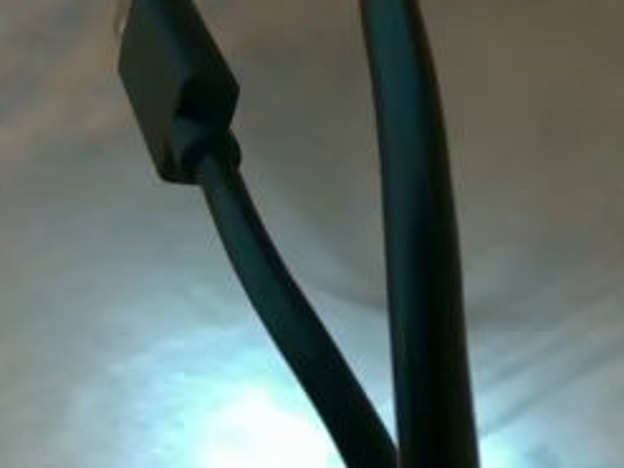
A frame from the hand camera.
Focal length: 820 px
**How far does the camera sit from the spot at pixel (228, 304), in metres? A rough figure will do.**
I'd say 0.30 m.

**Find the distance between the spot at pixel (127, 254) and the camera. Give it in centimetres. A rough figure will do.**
The depth is 30 cm.

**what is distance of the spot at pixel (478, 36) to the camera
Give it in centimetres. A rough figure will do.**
It's about 27 cm away.

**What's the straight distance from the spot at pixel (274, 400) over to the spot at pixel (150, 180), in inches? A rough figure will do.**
4 in

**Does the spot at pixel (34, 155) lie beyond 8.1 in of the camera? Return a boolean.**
true

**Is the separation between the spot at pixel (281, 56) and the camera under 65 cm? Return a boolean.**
true

